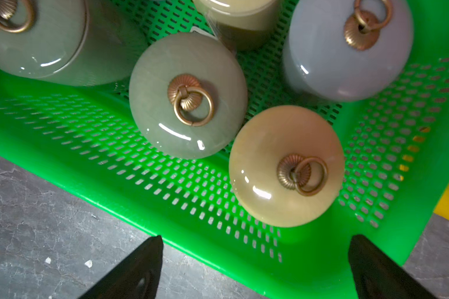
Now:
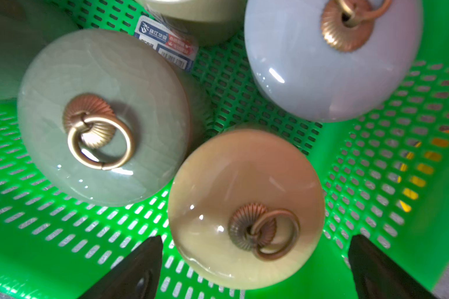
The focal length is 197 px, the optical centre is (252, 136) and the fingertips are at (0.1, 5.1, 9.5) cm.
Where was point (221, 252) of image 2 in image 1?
[270, 190]
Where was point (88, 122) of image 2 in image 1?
[188, 91]
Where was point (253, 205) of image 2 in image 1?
[294, 155]
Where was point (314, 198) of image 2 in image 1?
[337, 155]
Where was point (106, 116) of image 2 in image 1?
[199, 88]
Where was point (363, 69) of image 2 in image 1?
[372, 62]
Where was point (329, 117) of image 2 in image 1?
[347, 97]
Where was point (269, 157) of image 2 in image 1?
[305, 122]
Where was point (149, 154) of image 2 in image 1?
[221, 119]
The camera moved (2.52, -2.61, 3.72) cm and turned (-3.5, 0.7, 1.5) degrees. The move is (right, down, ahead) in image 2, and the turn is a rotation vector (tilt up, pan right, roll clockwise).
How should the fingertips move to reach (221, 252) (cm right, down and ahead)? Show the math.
Same point in image 1: (270, 190)
Lens distortion: small
Corrected for the turn = (270, 190) rotated by (3.5, -0.7, -1.5) degrees = (269, 177)
Parallax in y = 177 - 252 = -75 px
Pixels from centre = 177 - 136 = 41 px
Depth = (focal length * move down - pixels from centre * move ahead) / parallax = (197 * (-2.61) - 41 * 3.72) / (-75) = (-514.17 - 152.52) / (-75) = -666.69 / (-75) = 8.9 cm
Right of the camera: about -1.4 cm
Down from the camera: about 4.9 cm
From the fingertips = (right, down, depth) - fingertips = (-1.4, 4.9, 8.9) - (0.1, 5.1, 9.5) = (-1.5, -0.2, -0.6) cm
If I closed now, would that point be between the fingertips? yes
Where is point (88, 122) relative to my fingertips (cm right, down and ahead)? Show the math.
Same point in image 1: (188, 91)
Lens distortion: small
Corrected for the turn = (188, 91) rotated by (3.5, -0.7, -1.5) degrees = (183, 80)
Parallax in x = 183 - 88 = 95 px
Pixels from centre = 183 - 252 = -69 px
Depth = (focal length * move right - pixels from centre * move ahead) / parallax = (197 * 2.52 - (-69) * 3.72) / 95 = (496.44 - (-256.68)) / 95 = 753.12 / 95 = 7.9 cm
Right of the camera = (x - centre x) * depth / focal length = (88 - 252) * 7.9 / 197 = -6.6 cm
Down from the camera = (y - centre y) * depth / focal length = (122 - 136) * 7.9 / 197 = -0.6 cm
From the fingertips = (right, down, depth) - fingertips = (-6.6, -0.6, 7.9) - (0.1, 5.1, 9.5) = (-6.7, -5.7, -1.6) cm
If I closed now, would that point be between the fingertips? no
